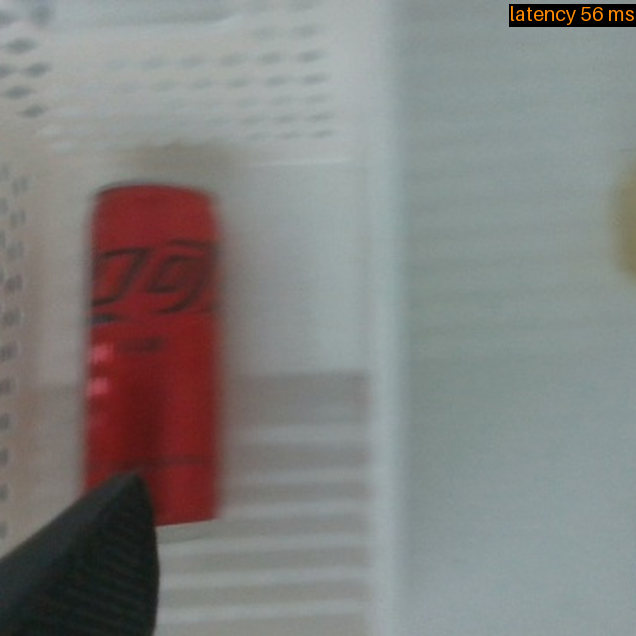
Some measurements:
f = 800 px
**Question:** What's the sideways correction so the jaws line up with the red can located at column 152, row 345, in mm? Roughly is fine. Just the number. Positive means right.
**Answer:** -86

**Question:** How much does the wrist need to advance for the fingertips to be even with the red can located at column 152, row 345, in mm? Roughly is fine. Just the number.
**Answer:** 175

